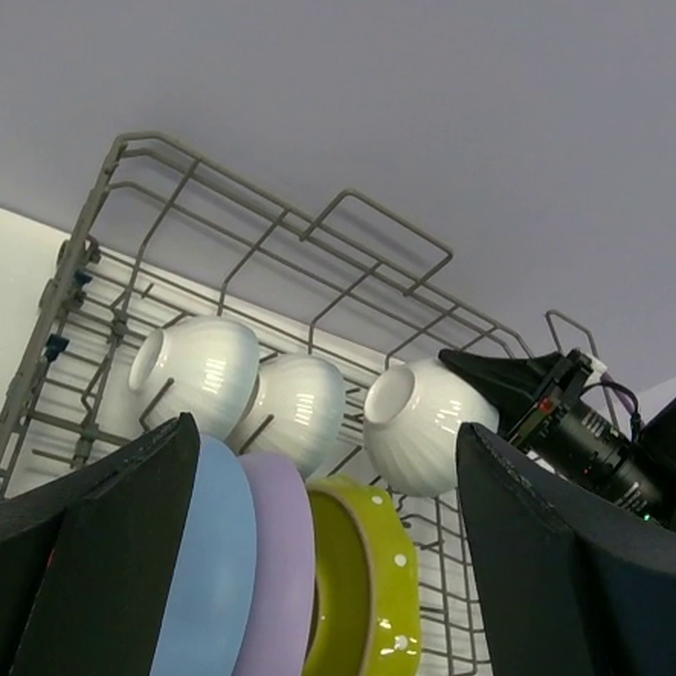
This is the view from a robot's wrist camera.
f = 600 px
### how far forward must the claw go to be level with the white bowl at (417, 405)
The white bowl at (417, 405): 17.8 cm.

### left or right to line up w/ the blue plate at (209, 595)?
Pretty sure it's left.

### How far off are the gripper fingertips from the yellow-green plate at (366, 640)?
The gap is 20.1 cm.

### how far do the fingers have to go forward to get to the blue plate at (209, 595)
Looks like 0.6 cm.

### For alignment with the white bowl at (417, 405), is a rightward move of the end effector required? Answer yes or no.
Yes.

